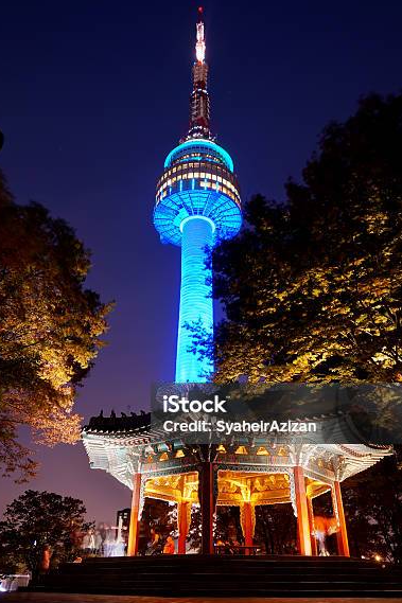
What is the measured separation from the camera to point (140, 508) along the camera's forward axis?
67.1 ft

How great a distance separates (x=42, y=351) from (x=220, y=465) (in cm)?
933

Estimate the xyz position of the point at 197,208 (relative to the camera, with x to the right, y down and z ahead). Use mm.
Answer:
(-335, -9816, 47613)

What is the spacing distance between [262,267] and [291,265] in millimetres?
1009

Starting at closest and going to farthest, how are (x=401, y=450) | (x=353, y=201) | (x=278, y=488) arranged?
(x=353, y=201), (x=401, y=450), (x=278, y=488)

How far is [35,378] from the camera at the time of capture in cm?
1234

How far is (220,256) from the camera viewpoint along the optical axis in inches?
589

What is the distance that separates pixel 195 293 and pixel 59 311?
90.6 ft

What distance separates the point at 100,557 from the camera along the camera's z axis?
57.1 ft

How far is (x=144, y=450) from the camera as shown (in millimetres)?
20601

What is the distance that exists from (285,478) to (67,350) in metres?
15.1

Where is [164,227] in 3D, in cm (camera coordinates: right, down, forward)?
(-422, -869, 5295)

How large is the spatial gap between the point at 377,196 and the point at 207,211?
37.7m

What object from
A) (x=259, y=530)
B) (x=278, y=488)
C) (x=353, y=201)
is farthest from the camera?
(x=259, y=530)

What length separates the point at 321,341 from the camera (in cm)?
1227

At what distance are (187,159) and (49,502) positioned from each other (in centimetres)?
3636

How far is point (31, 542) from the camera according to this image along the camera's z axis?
119 ft

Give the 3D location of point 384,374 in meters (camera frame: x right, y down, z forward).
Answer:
(4.76, 1.90, 11.72)

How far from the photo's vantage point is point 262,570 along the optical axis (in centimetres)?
1396

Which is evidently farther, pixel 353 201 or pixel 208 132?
pixel 208 132

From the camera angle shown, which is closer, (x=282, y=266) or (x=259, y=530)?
(x=282, y=266)

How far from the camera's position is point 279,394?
70.7 feet

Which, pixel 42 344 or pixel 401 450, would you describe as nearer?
pixel 42 344
